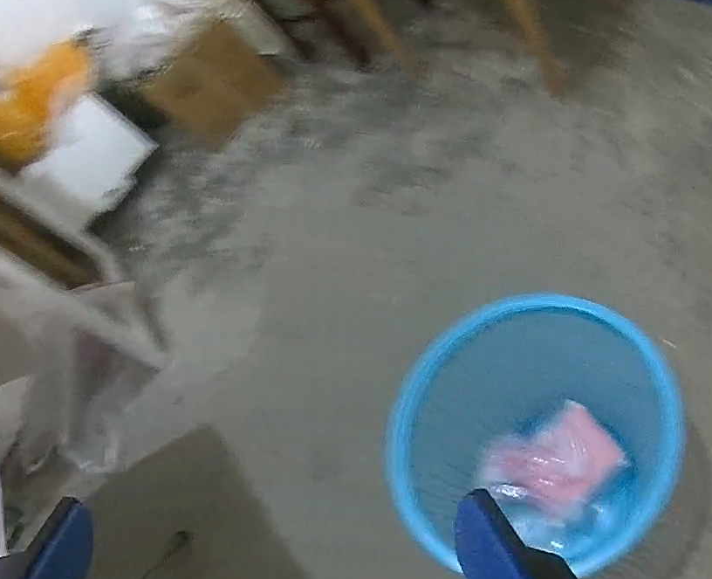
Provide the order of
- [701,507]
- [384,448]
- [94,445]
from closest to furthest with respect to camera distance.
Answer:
1. [701,507]
2. [384,448]
3. [94,445]

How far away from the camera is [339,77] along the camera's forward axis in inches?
50.42

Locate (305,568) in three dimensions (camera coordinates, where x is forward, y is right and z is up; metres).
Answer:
(0.647, -0.059, -0.369)

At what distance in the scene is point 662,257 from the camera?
63.4cm

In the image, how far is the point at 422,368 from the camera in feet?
1.584

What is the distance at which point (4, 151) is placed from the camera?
139.5 cm

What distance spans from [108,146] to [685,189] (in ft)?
4.859

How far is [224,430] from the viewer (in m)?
0.856

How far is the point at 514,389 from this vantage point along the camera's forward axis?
0.548 m

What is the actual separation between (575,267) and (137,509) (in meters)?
0.833

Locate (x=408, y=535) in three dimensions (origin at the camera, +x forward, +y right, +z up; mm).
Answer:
(608, 72, -296)

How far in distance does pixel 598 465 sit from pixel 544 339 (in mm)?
140

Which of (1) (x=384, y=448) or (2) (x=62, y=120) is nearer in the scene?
(1) (x=384, y=448)

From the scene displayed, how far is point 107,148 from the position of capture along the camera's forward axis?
1471 millimetres

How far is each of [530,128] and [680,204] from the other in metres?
0.304

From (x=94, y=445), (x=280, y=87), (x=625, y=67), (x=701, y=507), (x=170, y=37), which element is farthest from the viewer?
(x=280, y=87)

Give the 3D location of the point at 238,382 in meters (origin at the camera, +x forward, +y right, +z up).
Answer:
(0.900, -0.201, -0.160)

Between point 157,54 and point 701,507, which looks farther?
point 157,54

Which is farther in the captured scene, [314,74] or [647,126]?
[314,74]

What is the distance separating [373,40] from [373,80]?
0.643 feet

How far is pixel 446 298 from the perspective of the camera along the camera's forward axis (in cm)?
77.8

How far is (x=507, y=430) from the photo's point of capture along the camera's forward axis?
55.3 centimetres

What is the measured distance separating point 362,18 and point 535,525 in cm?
134.0
